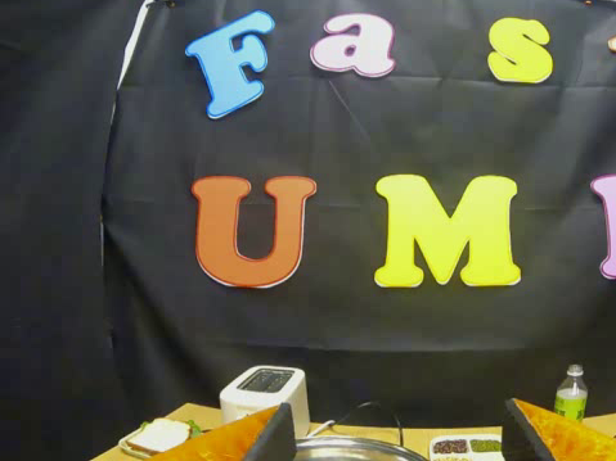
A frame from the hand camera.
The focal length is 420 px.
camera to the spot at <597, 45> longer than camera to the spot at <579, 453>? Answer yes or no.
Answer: yes
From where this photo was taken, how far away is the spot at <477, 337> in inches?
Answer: about 33.3 inches
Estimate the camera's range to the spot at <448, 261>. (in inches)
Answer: about 35.3 inches
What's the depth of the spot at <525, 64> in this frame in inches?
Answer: about 36.4 inches
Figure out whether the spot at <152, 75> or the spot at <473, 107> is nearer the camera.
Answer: the spot at <473, 107>
